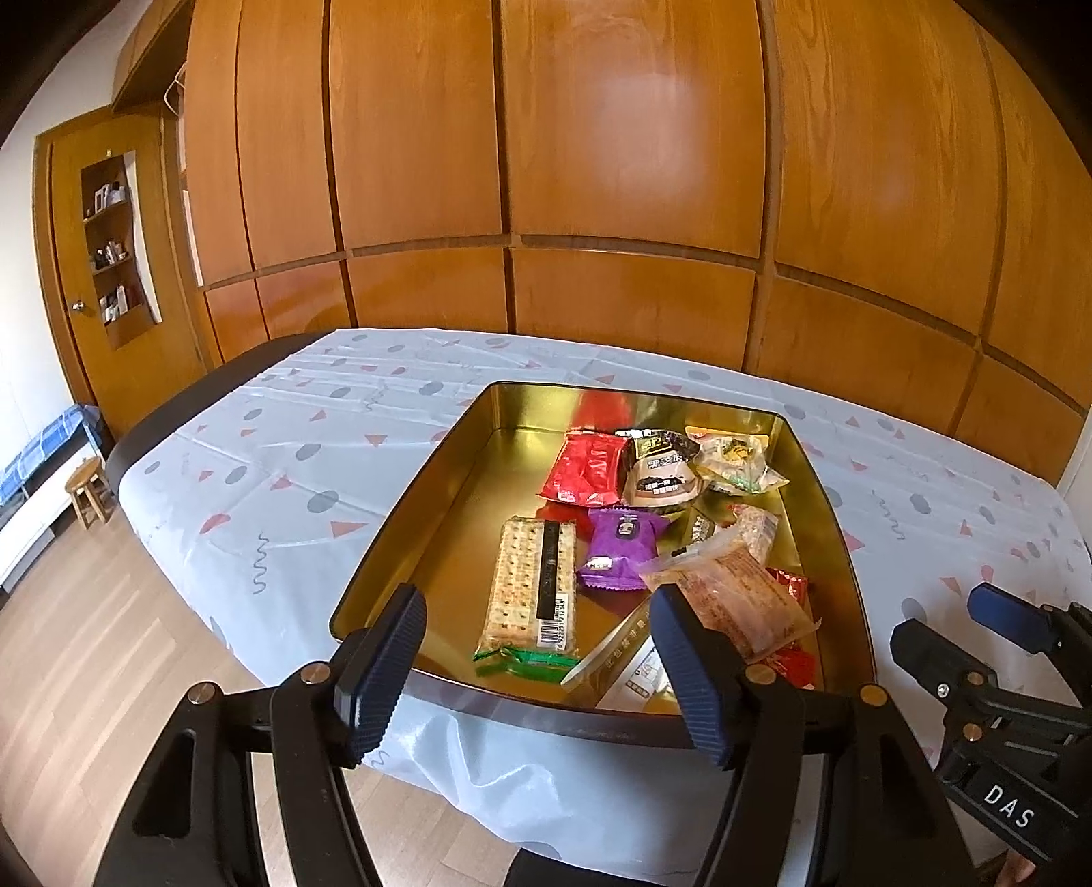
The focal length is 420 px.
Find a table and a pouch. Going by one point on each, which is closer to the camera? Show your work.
Table: at (287, 478), depth ≈ 37.4 cm
Pouch: at (625, 546), depth ≈ 24.7 cm
Comparison: 24.7 < 37.4
Closer to the camera: pouch
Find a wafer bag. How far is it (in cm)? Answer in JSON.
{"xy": [738, 601], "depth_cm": 19.6}
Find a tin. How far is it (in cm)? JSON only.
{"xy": [383, 546], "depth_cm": 23.9}
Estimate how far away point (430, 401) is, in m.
0.480
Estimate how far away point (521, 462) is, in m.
0.373
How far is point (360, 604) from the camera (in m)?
0.216
